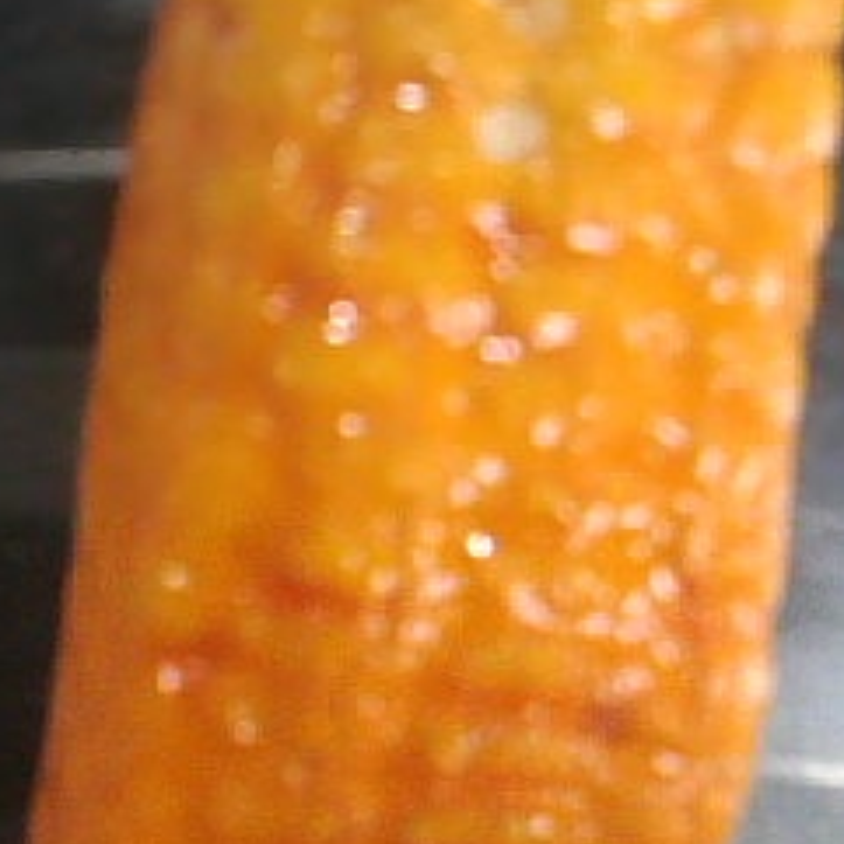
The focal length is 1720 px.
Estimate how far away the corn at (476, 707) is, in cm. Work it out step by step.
True size: about 3.6 cm
Opposite edges: (63, 648), (753, 747)
Apparent size = sqrt((753 - 63)^2 + (747 - 648)^2) = 697 px
Depth = focal length * true size / apparent size = 1720 * 3.6 / 697 = 8.9 cm
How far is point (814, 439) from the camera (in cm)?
11.9
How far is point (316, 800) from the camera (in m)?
0.084
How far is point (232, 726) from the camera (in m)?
0.084
